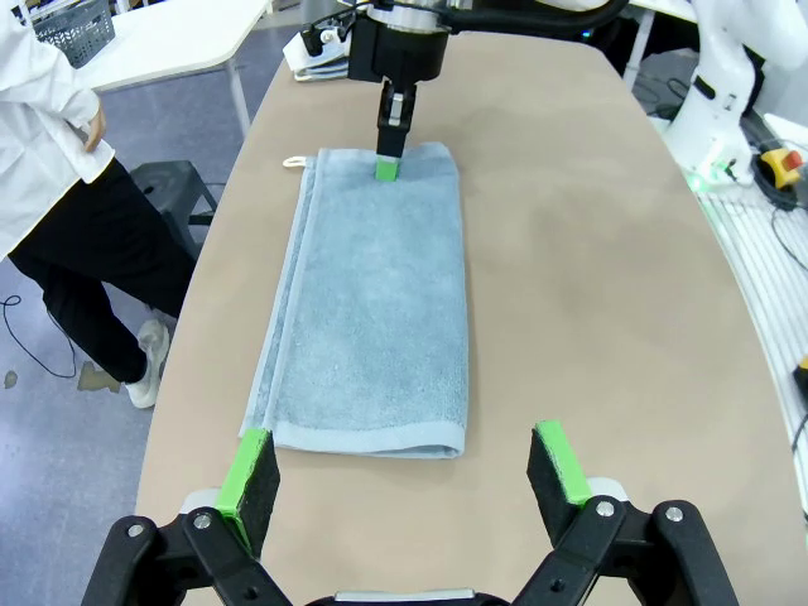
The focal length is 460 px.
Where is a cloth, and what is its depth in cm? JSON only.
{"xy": [362, 371], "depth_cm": 37.2}
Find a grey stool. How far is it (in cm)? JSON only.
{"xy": [172, 186], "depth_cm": 121.5}
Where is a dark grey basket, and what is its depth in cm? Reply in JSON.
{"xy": [80, 30], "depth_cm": 80.6}
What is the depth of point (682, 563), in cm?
7.2
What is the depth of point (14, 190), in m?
0.55
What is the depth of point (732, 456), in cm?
32.1
